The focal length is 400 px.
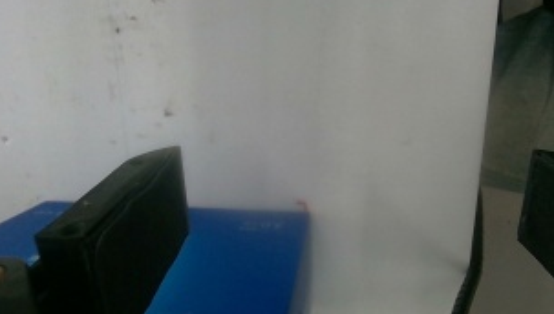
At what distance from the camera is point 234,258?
0.282m

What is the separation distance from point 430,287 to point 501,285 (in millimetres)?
907

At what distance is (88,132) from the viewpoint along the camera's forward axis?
0.355m

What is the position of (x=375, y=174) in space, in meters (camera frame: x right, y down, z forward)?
(0.082, 0.014, 0.325)

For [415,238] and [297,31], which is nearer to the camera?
[297,31]

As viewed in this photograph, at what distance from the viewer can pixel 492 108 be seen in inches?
15.78

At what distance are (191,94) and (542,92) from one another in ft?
1.137

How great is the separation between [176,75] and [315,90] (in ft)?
0.372

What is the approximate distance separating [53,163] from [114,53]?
0.117m

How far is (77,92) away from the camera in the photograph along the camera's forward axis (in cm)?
34.6

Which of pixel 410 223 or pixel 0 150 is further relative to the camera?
pixel 0 150

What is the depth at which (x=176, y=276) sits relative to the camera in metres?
0.265

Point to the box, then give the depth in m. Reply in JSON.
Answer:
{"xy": [229, 278], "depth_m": 0.261}

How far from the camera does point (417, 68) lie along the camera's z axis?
0.967ft

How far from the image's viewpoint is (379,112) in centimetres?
30.9

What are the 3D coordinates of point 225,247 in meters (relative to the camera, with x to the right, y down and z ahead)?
(-0.036, 0.066, 0.296)

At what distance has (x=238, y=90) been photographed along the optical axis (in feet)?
1.057

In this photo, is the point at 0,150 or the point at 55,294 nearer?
the point at 55,294
